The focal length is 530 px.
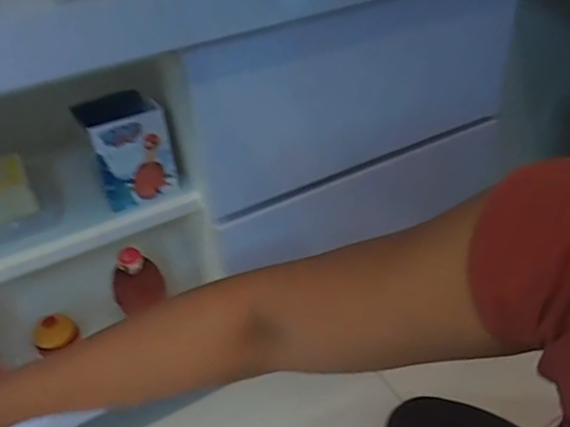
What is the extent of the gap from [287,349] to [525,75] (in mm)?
934

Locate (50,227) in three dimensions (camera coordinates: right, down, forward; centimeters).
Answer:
(-29.0, 1.8, 64.9)

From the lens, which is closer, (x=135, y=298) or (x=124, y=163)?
(x=124, y=163)

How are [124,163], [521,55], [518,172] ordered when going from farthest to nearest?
[521,55]
[124,163]
[518,172]

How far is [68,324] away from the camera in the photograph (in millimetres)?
800

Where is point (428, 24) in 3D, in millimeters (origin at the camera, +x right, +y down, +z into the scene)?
(196, -259, 720)

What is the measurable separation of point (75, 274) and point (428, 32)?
68.4 cm

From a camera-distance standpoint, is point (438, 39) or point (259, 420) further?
point (259, 420)

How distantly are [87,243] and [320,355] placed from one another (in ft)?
1.444

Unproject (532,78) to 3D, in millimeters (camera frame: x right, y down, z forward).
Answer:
(504, -275, 1069)

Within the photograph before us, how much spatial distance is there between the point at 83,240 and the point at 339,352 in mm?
451

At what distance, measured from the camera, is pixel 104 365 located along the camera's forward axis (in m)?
0.379

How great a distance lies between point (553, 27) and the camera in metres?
0.876

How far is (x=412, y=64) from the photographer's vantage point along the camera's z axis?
841mm

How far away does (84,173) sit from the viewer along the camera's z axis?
699 mm

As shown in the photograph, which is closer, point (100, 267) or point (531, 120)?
point (100, 267)

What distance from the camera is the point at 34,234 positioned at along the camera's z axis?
25.39 inches

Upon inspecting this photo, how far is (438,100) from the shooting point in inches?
39.71

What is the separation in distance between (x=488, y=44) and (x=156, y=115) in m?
0.585

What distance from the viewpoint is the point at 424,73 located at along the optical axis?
2.907 feet

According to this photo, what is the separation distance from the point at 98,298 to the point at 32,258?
0.275m

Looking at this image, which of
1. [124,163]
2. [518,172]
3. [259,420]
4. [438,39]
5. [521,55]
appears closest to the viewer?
[518,172]

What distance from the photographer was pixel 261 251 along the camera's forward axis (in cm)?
81.3
